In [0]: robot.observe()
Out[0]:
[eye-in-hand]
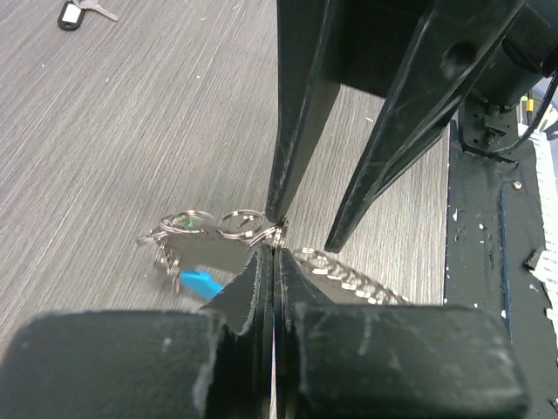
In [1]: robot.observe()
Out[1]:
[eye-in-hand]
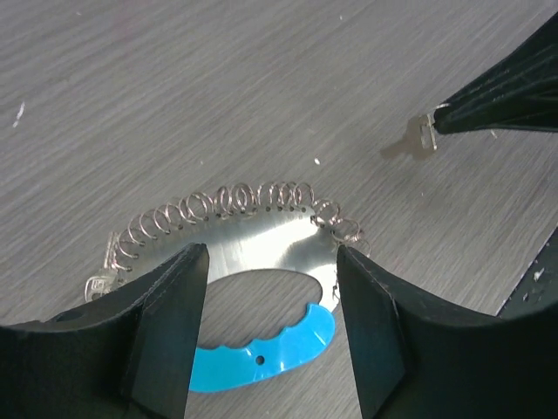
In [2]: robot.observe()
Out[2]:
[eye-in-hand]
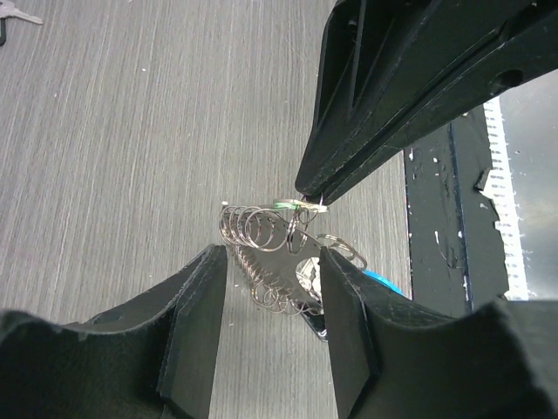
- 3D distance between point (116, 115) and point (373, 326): 13.9 in
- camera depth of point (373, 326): 2.7 in
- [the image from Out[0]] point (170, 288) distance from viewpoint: 10.6 in
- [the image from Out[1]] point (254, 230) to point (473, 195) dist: 7.9 in
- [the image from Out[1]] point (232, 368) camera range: 8.9 in
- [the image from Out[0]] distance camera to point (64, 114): 12.6 in
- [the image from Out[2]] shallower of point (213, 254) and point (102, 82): point (213, 254)
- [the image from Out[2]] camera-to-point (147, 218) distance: 12.7 in
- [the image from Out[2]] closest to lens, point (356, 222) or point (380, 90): point (380, 90)
